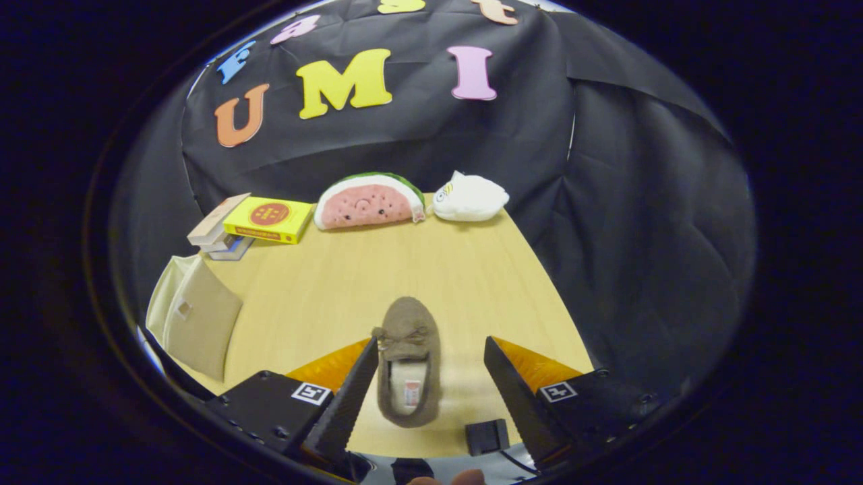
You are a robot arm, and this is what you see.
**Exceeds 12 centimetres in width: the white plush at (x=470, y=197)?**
Yes.

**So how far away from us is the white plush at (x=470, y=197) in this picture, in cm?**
52.0

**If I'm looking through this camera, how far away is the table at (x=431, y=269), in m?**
0.446

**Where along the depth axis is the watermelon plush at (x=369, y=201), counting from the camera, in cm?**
51.3

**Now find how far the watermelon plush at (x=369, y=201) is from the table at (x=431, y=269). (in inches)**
9.9

